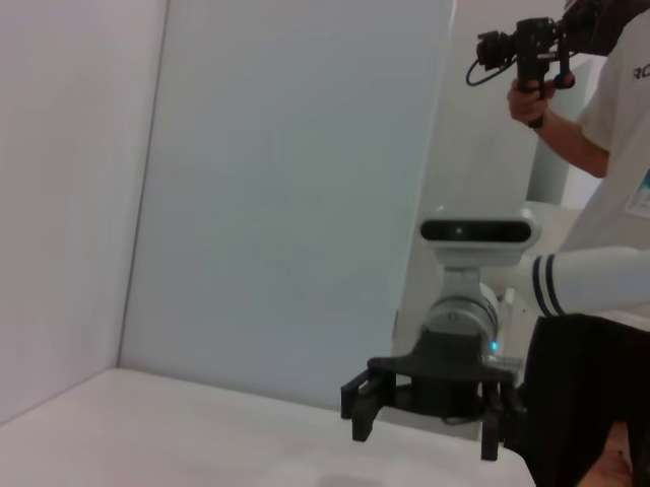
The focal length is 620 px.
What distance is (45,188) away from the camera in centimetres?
68.2

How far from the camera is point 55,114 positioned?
2.211 feet

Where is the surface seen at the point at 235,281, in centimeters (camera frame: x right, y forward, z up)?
(-12.1, 90.6, -5.2)

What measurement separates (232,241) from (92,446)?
1.161 ft

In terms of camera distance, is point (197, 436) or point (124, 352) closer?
point (197, 436)

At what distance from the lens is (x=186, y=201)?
89.7 cm

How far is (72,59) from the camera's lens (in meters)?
0.69

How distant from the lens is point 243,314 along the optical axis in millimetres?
908

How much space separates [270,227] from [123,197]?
0.680ft

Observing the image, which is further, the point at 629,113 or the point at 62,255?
the point at 629,113

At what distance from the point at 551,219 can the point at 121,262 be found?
1.35 meters

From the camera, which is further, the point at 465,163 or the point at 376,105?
the point at 465,163

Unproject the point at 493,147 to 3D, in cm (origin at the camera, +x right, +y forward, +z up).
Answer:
(52.5, 186.6, 29.7)

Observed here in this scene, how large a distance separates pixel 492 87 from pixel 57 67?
1448mm

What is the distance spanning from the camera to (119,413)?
732mm

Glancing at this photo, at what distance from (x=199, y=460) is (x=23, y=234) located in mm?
301

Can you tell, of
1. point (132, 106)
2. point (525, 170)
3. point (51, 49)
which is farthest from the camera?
point (525, 170)

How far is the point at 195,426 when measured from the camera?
0.73 meters

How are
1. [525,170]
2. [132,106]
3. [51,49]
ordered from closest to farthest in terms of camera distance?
[51,49]
[132,106]
[525,170]

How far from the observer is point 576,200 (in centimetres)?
248.0

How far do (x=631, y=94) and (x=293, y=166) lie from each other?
615 millimetres

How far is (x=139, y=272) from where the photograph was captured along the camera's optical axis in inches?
35.95

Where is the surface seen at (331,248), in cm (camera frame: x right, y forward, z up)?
(2.0, 89.1, -0.3)
